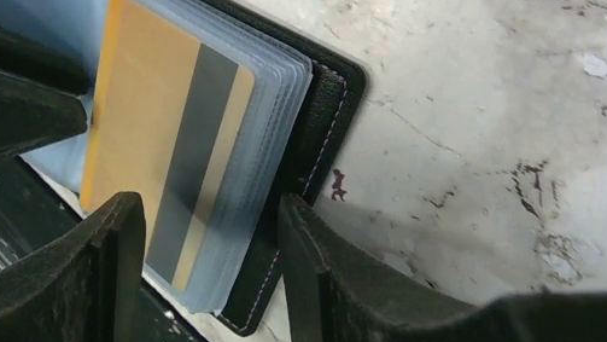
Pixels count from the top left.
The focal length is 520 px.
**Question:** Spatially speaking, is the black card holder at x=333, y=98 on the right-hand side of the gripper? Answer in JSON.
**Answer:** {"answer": true}

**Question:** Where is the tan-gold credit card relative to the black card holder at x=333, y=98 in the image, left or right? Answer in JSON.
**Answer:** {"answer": "left"}

